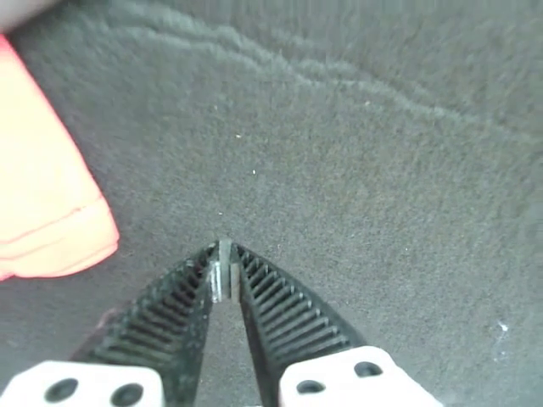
Identify whichever of the point at (x=121, y=128) and the point at (x=126, y=290) lies farther from the camera.
=> The point at (x=126, y=290) is farther.
the point at (x=108, y=81) or the point at (x=302, y=324) nearer to camera
=> I'd say the point at (x=302, y=324).
Checking: how far is the point at (x=107, y=122) from my camera right now in millimetres?
=> 178 mm or so.
Does the point at (x=279, y=313) fall at a range of less than 60 mm from the camera?
=> nope
So how far is the point at (x=279, y=313) from the point at (x=108, y=81) in millimetres?
=> roughly 133 mm
what is distance of the point at (x=133, y=317) to the camera
Give it in millimetres.
=> I'd estimate 91 mm.
